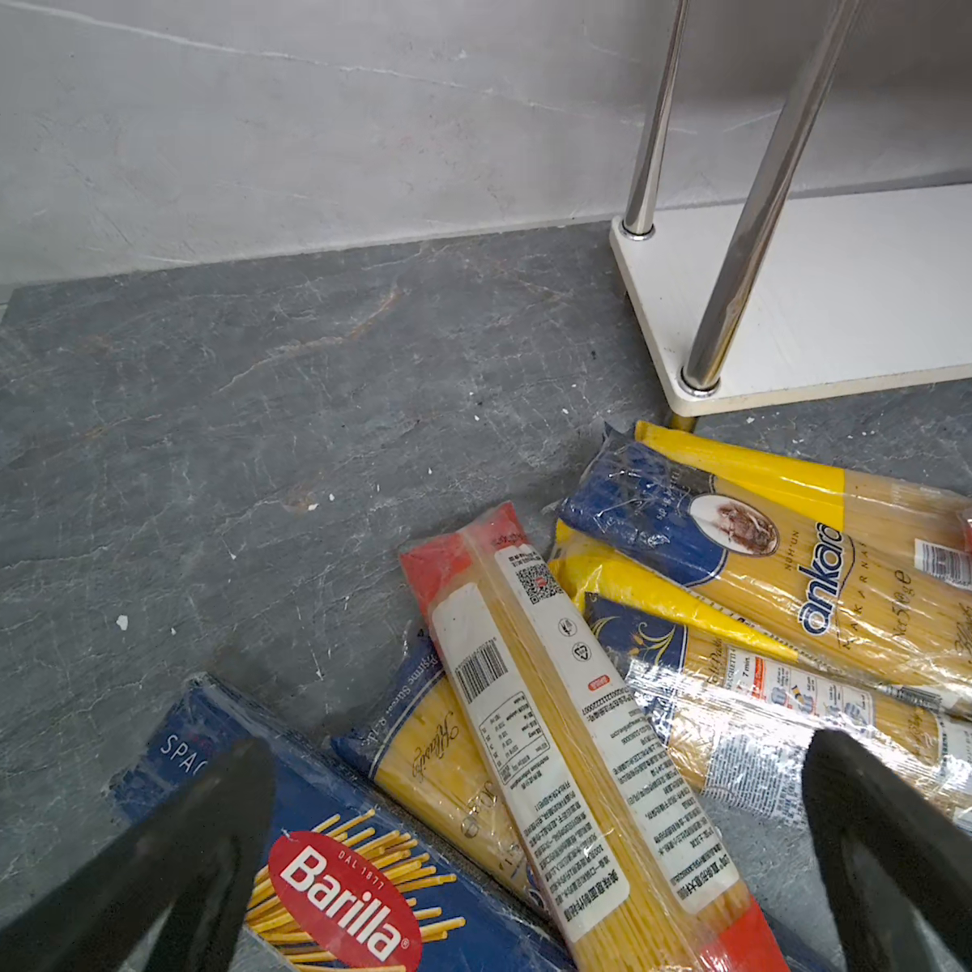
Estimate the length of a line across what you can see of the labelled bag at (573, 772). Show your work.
True size: about 7.9 cm
Edge pixels: (507, 807), (653, 730)
Apparent size = sqrt((653 - 507)^2 + (807 - 730)^2) = 165 px
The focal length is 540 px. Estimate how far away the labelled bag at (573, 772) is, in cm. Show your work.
Depth = focal length * true size / apparent size = 540 * 7.9 / 165 = 25.9 cm
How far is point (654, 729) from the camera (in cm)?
30.1
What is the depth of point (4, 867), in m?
0.283
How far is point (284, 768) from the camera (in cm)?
27.7
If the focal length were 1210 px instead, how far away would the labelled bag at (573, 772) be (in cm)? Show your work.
Depth = focal length * true size / apparent size = 1210 * 7.9 / 165 = 57.9 cm
